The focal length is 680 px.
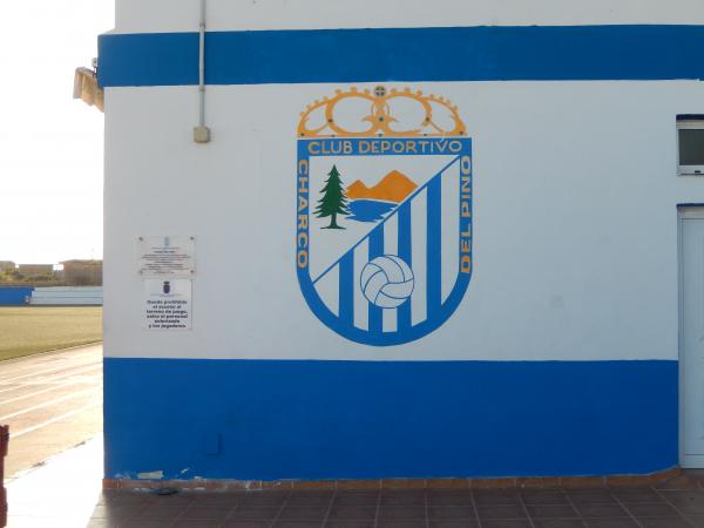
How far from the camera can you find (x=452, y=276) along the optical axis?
20.8 feet

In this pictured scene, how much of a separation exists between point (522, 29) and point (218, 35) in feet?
9.47

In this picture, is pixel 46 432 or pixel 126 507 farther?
pixel 46 432

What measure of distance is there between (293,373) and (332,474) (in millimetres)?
1007

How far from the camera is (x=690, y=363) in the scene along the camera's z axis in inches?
256

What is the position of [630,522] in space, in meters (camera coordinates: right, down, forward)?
(2.21, 2.06, 5.44)

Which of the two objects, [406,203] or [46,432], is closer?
[406,203]

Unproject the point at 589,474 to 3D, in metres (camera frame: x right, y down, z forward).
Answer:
(2.20, 1.95, 6.32)

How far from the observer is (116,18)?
6629mm

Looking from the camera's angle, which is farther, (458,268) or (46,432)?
(46,432)

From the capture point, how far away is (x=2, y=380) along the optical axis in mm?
15234

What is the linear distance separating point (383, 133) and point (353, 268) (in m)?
1.30

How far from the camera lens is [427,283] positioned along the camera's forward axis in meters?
6.35

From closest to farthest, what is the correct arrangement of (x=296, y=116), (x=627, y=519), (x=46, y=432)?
(x=627, y=519) < (x=296, y=116) < (x=46, y=432)

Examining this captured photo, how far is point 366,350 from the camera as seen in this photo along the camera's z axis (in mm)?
6359

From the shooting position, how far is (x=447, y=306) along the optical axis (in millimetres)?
6344

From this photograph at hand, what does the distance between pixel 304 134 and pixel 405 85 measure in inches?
41.6

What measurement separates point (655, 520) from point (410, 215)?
3.26 meters

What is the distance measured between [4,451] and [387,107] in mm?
4245

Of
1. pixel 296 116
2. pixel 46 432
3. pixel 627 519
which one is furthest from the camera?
pixel 46 432

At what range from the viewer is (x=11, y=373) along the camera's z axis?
53.7ft

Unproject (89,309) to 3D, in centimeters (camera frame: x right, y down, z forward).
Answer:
(-1892, 326, 4938)

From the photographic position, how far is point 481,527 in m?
5.41
